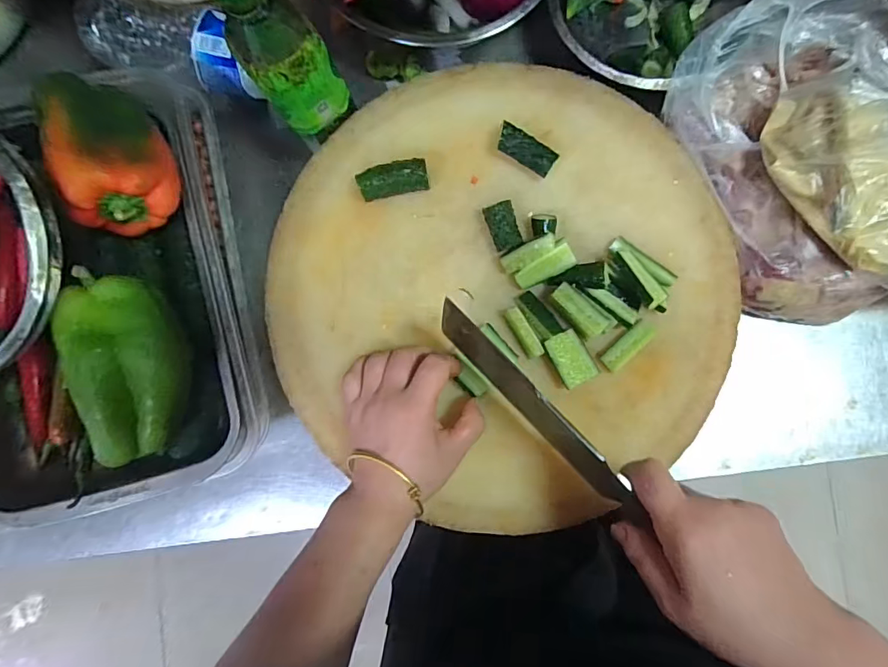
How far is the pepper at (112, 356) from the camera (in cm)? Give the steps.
Edge pixels: (74, 266), (139, 460)
True size ≈ 15.8 cm
Size in the image = √((139 - 74)² + (460 - 266)²) = 205 px
Focal length ≈ 470 px
Distance = focal length · true size / size in the image = 470 · 15.8 / 205 = 36.2 cm
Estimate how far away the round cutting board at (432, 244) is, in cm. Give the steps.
Edge pixels: (266, 299), (740, 299)
True size ≈ 41.8 cm
Size in the image = 740 - 266 = 474 px
Distance = focal length · true size / size in the image = 470 · 41.8 / 474 = 41.4 cm
